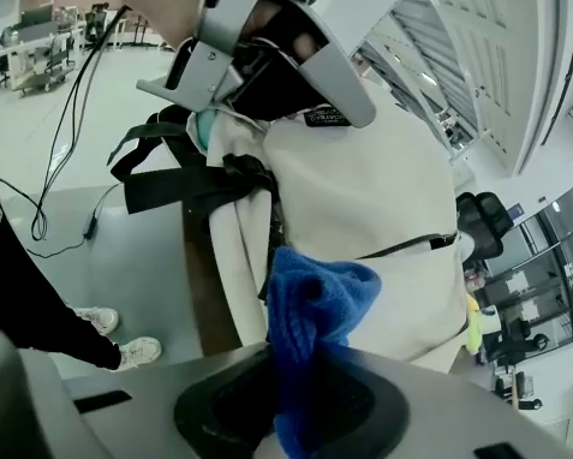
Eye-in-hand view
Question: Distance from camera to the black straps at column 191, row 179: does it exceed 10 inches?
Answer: No.

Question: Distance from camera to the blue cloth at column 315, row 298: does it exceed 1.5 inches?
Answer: Yes.

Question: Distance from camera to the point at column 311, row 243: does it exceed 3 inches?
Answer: Yes.

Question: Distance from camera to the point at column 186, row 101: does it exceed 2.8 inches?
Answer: Yes.

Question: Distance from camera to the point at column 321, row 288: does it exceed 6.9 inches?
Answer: No.

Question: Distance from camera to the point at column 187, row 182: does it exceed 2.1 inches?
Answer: Yes.

